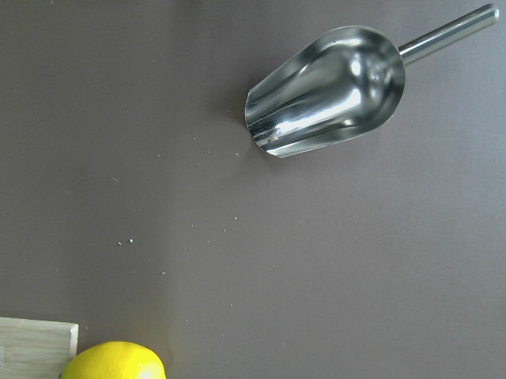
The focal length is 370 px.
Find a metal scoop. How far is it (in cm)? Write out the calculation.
Pixel: (340, 88)
Endpoints: (344, 27), (396, 106)
Apparent size = sqrt((396 - 344)**2 + (106 - 27)**2) = 95 px
Actual size ~ 8.5 cm
Distance from the camera = focal length * actual size / apparent size = 370 * 8.5 / 95 = 33.1 cm
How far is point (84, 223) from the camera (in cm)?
35.0
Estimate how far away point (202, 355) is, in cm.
36.5
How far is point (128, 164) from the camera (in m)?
0.352
